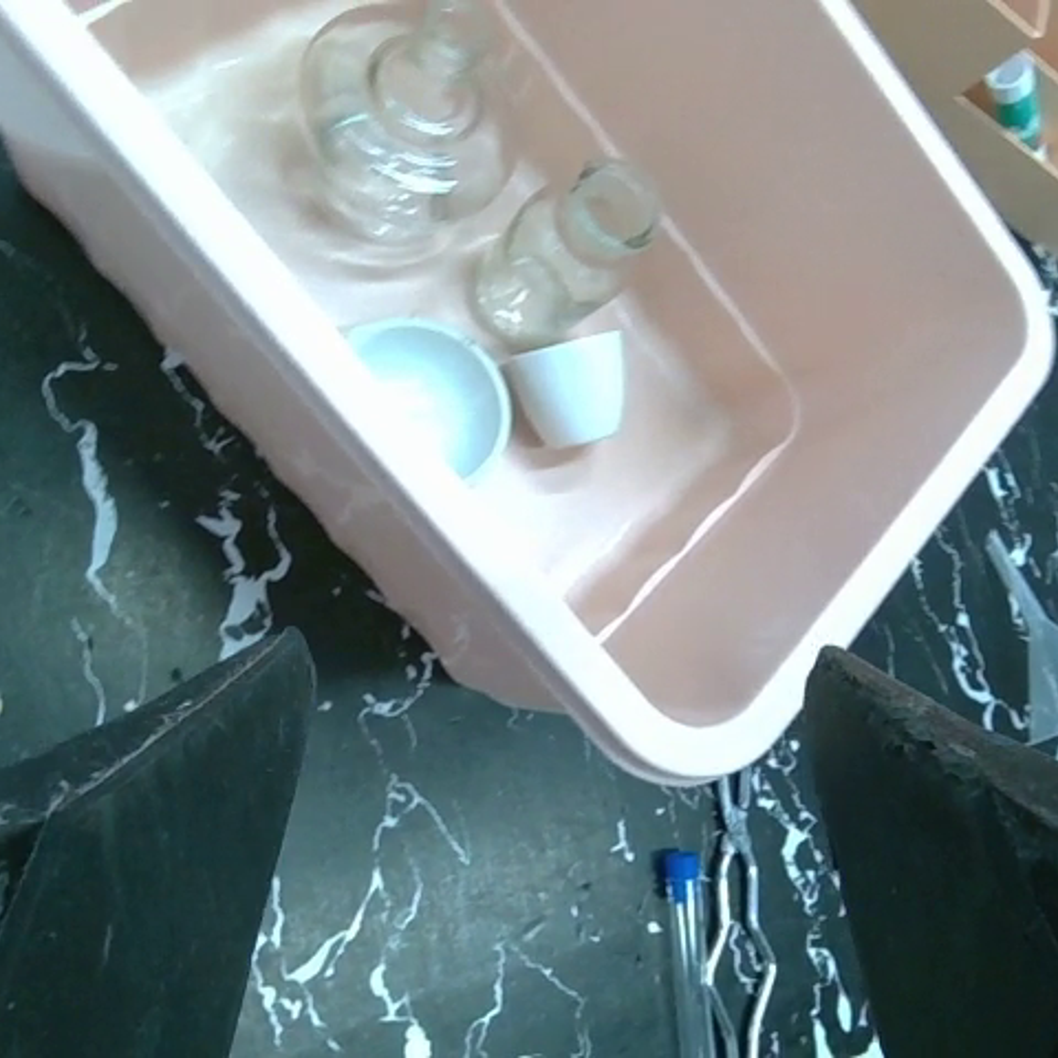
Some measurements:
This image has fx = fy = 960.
Moving the pink tub near x=624, y=583 toward the white round dish near x=435, y=369: is that a move to the left or to the right in this view?
Left.
To be placed on the white round dish near x=435, y=369, does the pink tub near x=624, y=583 have to go down or up in the frame?
Up.
Looking at the gripper camera image, is the small white cup near x=565, y=375 narrower than 8.8 cm?
Yes.
With respect to the image's vertical axis, is the pink tub near x=624, y=583 displaced down or up from the small white cup near x=565, y=375?
Down.
